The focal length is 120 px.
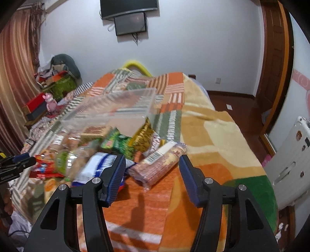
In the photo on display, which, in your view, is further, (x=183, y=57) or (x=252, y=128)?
(x=183, y=57)

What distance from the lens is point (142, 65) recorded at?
1481 mm

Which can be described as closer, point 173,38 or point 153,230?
point 153,230

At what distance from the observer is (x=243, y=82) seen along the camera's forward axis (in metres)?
1.473

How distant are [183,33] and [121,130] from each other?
158.7 cm

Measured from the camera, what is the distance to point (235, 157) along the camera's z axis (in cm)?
19.2

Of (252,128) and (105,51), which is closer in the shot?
(252,128)

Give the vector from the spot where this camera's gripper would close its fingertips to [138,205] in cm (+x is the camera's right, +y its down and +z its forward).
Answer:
(-1.9, 7.0, 1.3)

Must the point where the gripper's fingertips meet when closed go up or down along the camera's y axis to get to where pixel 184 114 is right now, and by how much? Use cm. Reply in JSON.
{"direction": "up", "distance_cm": 7.6}

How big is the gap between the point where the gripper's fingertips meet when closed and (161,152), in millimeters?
82

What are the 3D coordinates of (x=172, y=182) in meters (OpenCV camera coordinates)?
(0.032, 0.083, 0.173)

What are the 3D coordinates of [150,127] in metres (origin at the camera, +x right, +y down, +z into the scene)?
(-0.001, -0.003, 0.235)

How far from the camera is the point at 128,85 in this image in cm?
64.6

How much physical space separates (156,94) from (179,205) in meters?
0.559

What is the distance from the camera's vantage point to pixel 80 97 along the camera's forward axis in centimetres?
67.4

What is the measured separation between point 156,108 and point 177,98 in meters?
0.204

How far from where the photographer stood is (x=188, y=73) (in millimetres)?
1521

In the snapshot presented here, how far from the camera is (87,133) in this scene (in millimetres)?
232

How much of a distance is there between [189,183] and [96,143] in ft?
0.621

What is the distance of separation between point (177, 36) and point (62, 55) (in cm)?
169.9

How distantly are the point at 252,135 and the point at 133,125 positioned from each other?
1.395 metres

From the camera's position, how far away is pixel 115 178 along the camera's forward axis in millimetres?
81

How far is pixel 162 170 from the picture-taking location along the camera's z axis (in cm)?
18.1

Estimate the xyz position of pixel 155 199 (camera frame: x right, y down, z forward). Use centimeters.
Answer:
(0.6, 9.9, 14.7)

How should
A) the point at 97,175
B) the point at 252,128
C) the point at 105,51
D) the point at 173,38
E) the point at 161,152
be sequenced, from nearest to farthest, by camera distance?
the point at 97,175 < the point at 161,152 < the point at 252,128 < the point at 173,38 < the point at 105,51

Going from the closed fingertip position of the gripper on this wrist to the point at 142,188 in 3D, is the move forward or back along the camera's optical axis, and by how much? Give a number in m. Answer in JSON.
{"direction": "forward", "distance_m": 0.038}

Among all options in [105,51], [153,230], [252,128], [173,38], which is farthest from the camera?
[105,51]
